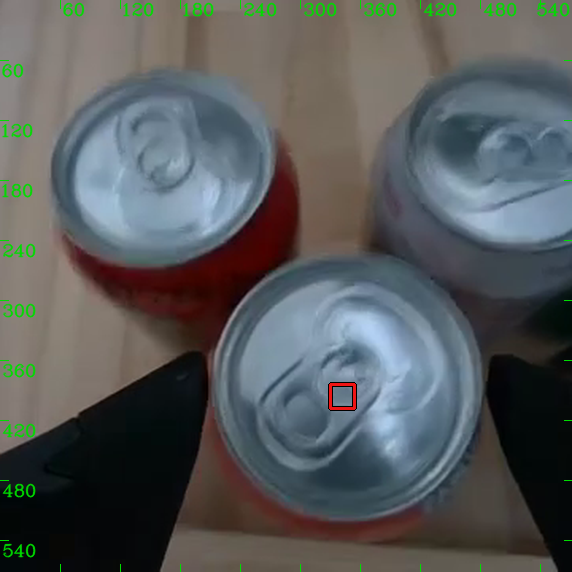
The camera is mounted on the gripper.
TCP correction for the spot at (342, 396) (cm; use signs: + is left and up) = (+0.3, -0.1)
